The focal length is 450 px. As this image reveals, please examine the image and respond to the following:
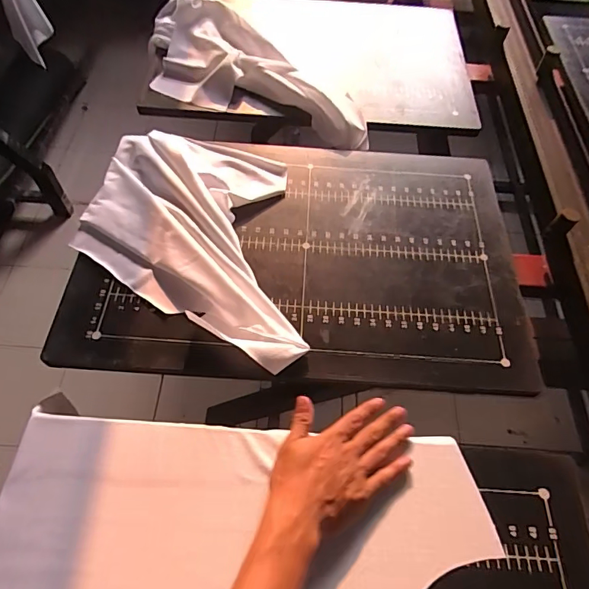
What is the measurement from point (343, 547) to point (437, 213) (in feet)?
1.548

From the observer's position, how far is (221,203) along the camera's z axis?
65.9 cm

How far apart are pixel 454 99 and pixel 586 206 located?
0.297 metres

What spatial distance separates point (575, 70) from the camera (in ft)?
3.007

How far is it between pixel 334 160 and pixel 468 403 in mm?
446

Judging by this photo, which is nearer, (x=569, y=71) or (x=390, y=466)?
(x=390, y=466)

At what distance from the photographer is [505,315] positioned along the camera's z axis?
588 mm

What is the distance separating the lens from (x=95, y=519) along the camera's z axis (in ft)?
1.489

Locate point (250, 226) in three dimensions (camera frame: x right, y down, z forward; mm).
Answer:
(-64, -99, 651)

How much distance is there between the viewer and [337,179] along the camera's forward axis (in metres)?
0.712

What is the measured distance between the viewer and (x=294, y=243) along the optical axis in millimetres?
649

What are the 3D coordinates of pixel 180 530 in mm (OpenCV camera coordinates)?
(-113, 235, 449)

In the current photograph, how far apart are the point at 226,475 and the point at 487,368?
334 millimetres

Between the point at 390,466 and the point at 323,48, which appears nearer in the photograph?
the point at 390,466

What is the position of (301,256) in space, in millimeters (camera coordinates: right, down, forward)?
(11, -54, 642)

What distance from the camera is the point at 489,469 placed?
49.2 cm

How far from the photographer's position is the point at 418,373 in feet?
1.789

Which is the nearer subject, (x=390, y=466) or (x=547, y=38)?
(x=390, y=466)

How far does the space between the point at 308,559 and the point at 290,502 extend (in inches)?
1.87

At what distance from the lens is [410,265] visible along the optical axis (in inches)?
24.62

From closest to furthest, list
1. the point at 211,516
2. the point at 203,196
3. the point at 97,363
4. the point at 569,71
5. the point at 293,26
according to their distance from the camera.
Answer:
the point at 211,516 → the point at 97,363 → the point at 203,196 → the point at 569,71 → the point at 293,26

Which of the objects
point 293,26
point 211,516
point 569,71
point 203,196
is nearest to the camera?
point 211,516

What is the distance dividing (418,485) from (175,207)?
478 millimetres
